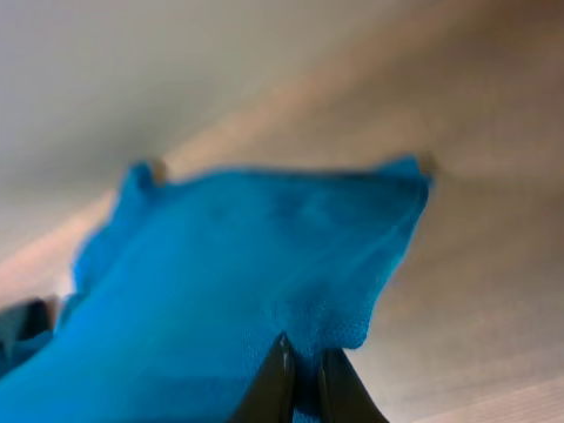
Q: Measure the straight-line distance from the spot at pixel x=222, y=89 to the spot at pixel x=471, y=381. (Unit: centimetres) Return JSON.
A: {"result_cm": 49.5}
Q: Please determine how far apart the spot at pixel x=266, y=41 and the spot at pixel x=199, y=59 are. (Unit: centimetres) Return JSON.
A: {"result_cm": 8.9}
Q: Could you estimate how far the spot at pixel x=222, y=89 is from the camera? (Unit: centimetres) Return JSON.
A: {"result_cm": 56.0}
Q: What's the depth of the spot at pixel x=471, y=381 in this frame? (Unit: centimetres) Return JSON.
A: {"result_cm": 40.7}
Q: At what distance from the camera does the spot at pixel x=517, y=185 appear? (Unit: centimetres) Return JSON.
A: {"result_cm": 42.6}
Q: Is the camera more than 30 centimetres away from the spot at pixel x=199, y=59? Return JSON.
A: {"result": true}
